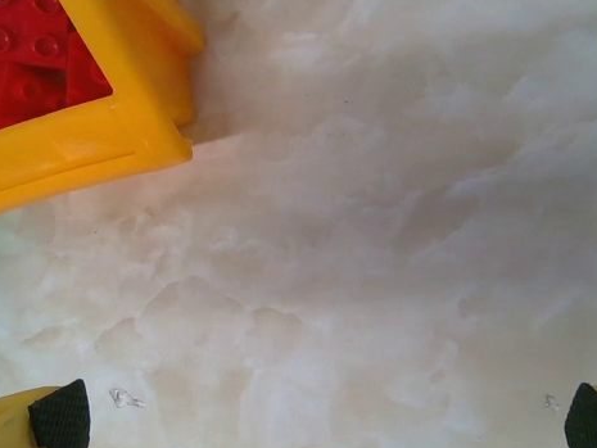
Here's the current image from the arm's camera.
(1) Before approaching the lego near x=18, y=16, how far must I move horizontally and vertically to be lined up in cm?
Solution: Just 11.4 centimeters left and 6.0 centimeters up.
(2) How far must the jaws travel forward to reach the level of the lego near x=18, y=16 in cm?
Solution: About 13.4 centimeters, forward only.
